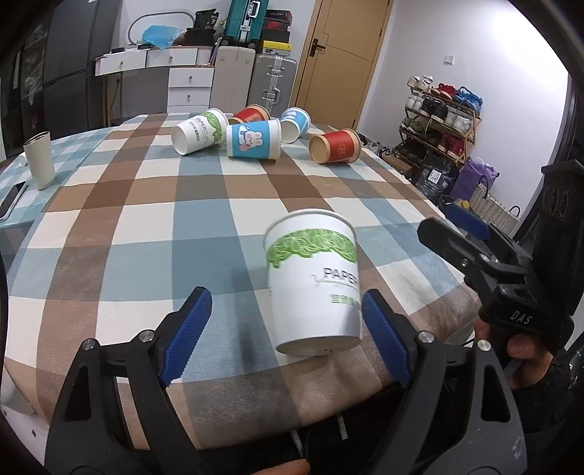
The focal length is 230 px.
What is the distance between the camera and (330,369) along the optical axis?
134 mm

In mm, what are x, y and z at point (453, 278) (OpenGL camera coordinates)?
(227, -67, -238)

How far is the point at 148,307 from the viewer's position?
0.138 metres

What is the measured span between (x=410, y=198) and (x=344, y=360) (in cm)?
36.7

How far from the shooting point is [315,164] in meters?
0.404

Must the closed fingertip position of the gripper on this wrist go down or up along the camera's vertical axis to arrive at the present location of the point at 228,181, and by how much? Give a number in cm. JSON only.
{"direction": "up", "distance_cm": 10.1}

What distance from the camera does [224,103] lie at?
1541 mm

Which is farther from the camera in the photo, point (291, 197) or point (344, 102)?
point (344, 102)

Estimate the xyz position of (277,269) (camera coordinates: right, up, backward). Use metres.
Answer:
(-0.006, -0.025, -0.137)

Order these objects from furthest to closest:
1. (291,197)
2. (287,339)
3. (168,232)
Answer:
(291,197) → (168,232) → (287,339)

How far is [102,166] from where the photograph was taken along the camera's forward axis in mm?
264

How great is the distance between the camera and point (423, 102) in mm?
1395

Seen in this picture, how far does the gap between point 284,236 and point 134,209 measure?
0.185 meters

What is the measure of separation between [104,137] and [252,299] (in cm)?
50.4

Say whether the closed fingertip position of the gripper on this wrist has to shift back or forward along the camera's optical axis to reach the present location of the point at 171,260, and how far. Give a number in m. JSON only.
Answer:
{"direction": "forward", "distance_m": 0.046}

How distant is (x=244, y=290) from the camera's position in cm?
17.3

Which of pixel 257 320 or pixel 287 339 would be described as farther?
pixel 257 320

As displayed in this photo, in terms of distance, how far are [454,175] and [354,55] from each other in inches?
70.26

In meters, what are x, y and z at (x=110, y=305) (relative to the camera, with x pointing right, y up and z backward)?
(-0.136, -0.059, -0.126)

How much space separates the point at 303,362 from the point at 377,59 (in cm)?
307.9

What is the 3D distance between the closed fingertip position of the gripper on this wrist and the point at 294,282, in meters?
0.009

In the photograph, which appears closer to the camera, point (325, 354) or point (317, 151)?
point (325, 354)

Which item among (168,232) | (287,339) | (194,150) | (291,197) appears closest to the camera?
(287,339)

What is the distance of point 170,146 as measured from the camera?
1.161 feet

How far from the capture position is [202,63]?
1279 millimetres

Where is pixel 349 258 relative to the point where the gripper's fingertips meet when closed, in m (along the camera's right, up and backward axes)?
(0.040, 0.016, -0.007)

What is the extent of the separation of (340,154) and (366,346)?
1.120 feet
